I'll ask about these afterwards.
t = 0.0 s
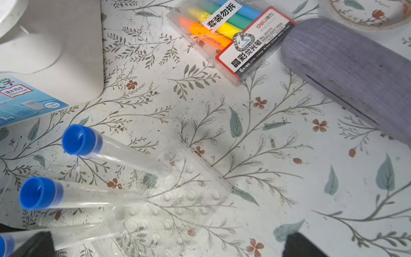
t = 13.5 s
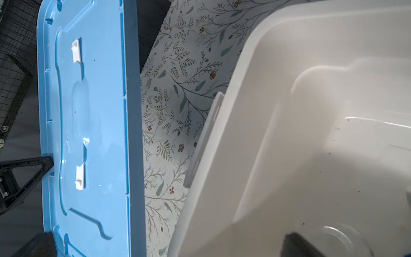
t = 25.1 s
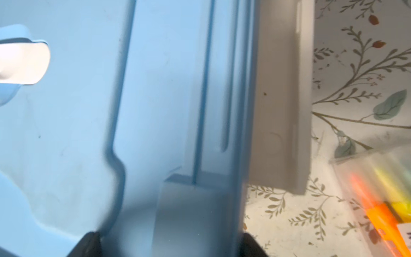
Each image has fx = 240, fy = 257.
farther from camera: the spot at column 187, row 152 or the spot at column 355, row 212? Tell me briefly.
The spot at column 355, row 212, by depth.
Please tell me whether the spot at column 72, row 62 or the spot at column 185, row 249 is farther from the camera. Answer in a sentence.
The spot at column 72, row 62, it's more distant.
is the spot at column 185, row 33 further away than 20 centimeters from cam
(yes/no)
No
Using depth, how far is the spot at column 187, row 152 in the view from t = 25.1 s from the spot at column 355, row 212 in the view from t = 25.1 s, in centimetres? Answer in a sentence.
It comes to 20 centimeters.
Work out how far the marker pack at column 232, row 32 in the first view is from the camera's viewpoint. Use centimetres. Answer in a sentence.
I'd say 29 centimeters.
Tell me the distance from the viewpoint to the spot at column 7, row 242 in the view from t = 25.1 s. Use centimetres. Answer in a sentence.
I'd say 11 centimeters.
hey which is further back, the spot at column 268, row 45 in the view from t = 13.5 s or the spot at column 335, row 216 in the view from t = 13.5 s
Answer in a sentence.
I'd go with the spot at column 335, row 216 in the view from t = 13.5 s.
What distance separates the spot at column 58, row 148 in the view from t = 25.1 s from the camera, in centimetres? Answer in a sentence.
Its depth is about 11 centimeters.
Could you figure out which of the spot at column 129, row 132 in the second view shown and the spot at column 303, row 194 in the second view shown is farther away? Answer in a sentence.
The more distant is the spot at column 303, row 194 in the second view shown.
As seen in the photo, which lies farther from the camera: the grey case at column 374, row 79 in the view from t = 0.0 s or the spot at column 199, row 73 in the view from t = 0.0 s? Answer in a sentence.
The spot at column 199, row 73 in the view from t = 0.0 s, it's more distant.
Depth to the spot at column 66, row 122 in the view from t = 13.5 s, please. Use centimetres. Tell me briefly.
Estimated at 30 centimeters.
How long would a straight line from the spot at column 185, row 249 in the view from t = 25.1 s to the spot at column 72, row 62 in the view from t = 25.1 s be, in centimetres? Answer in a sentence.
That's roughly 10 centimeters.
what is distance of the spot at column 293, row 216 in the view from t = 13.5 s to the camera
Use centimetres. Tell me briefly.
Approximately 32 centimeters.
